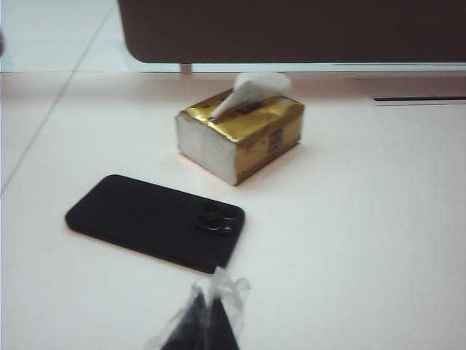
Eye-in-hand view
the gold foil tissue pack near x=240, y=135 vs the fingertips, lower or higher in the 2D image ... Higher
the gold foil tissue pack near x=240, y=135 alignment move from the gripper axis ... 1 cm to the right, 5 cm down
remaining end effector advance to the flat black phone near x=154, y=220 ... 19 cm
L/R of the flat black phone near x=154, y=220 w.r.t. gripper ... Left
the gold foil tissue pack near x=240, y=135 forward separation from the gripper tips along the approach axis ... 26 cm
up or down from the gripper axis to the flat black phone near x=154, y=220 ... Down
